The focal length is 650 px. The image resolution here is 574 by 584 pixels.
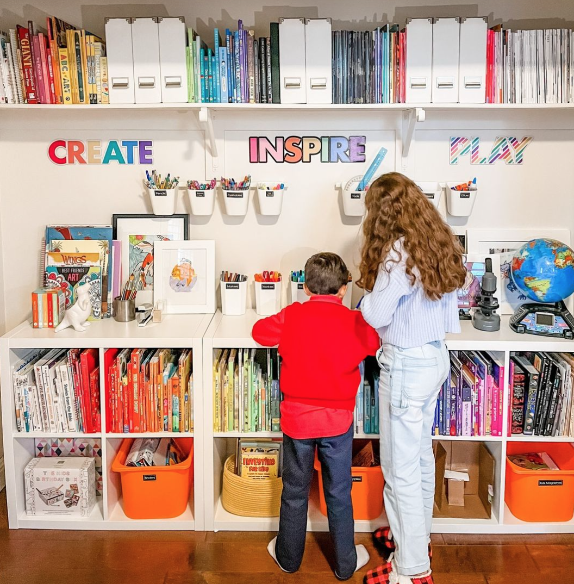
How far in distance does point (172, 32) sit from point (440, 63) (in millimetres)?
1006

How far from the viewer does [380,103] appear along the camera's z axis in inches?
99.1

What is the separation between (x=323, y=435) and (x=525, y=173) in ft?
4.69

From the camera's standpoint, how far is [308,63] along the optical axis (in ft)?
8.04

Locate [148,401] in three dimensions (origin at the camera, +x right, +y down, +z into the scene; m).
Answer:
(-0.52, 0.41, 2.47)

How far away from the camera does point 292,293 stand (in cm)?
269

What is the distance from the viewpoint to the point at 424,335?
2.05 metres

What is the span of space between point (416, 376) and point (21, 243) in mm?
1790

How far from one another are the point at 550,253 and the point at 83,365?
182 cm

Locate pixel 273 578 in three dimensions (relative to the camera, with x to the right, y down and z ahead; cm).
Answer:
(-5, 98, 223)

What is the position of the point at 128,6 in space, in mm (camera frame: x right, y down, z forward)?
(-642, -1151, 2633)

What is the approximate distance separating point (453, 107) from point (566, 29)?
512mm

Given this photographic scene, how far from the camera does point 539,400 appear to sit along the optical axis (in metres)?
2.45

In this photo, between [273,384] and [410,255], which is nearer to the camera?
[410,255]

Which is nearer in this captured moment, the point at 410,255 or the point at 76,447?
the point at 410,255

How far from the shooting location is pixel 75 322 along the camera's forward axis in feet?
8.16

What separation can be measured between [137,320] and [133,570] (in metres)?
0.93

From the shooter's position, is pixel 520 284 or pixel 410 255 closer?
pixel 410 255

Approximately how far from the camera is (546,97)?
2.49 m

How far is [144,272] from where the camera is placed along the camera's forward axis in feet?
9.12

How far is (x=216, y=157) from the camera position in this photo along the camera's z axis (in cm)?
274
